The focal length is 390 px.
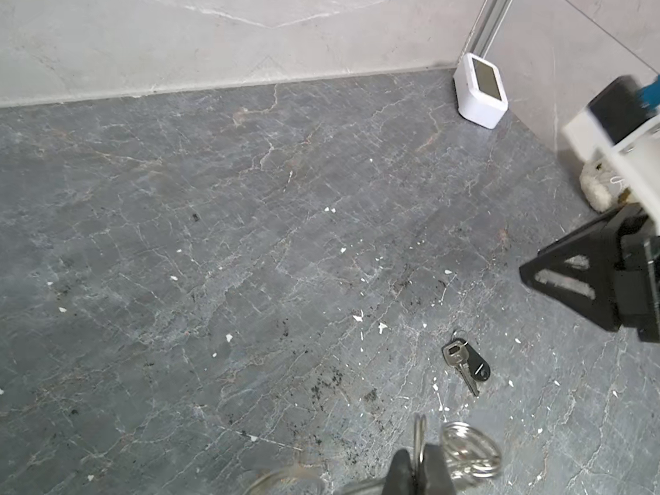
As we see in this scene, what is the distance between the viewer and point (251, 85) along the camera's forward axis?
55.1 cm

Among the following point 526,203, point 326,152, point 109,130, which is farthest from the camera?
point 526,203

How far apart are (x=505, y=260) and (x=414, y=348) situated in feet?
0.606

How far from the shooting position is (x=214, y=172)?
450mm

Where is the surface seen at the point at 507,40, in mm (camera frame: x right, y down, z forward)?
(350, -383, 718)

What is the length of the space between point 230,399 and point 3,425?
126 mm

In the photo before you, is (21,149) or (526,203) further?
(526,203)

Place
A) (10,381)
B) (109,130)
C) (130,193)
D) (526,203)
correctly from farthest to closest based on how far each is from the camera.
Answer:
(526,203) > (109,130) > (130,193) > (10,381)

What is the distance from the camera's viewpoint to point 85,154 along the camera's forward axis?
0.429 m

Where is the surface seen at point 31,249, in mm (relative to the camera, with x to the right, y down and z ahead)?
(-222, 2, 365)

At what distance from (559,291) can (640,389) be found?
0.869ft

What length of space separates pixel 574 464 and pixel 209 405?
1.065 feet

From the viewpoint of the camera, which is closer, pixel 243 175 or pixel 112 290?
pixel 112 290

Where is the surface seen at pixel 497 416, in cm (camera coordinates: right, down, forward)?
(15.8, 14.9, 34.5)

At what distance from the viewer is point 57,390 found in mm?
309

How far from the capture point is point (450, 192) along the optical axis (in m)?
0.518

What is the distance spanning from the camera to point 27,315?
0.335 metres

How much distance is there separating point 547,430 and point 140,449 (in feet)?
1.102

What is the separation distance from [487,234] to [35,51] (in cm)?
50.3

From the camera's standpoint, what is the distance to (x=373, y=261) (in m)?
0.423

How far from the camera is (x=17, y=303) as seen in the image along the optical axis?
1.114ft

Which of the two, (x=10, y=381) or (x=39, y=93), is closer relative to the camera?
(x=10, y=381)

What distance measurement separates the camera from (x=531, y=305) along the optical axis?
43.1 cm
